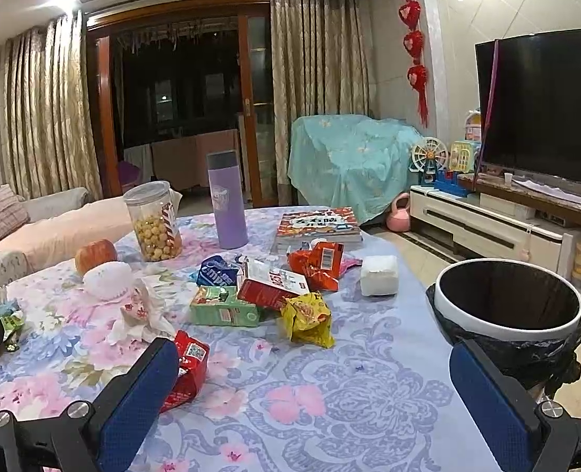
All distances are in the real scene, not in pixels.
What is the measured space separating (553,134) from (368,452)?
154.3cm

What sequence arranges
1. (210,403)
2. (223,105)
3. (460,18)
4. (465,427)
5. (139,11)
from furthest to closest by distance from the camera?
(223,105)
(139,11)
(460,18)
(210,403)
(465,427)

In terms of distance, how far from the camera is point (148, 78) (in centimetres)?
318.3

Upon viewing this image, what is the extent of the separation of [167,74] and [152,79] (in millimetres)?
188

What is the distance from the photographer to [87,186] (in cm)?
245.3

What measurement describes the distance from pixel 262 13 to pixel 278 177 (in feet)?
5.365

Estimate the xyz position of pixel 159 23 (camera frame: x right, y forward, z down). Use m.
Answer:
(-1.314, 2.482, -2.072)

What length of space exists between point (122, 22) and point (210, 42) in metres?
1.198

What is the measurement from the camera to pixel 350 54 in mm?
2676

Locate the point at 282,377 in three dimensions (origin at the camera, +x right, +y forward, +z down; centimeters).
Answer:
(-0.9, 29.0, 13.5)

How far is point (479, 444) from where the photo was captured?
6.95 inches

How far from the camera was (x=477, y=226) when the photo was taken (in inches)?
56.56

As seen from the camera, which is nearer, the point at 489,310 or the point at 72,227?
the point at 489,310

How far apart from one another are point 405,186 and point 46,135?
2.992m

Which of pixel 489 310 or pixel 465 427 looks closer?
pixel 465 427

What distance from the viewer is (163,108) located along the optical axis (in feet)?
11.213

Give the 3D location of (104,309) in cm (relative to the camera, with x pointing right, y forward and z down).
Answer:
(-28.8, 43.1, 11.0)

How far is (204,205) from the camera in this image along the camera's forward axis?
3.377 m

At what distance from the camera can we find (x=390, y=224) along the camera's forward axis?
2113 millimetres

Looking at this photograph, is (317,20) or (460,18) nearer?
(460,18)

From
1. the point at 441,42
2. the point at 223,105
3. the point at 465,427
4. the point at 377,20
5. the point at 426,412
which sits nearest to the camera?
the point at 465,427

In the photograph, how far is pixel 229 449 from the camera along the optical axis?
0.209 meters

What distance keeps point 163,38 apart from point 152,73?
18.02 inches
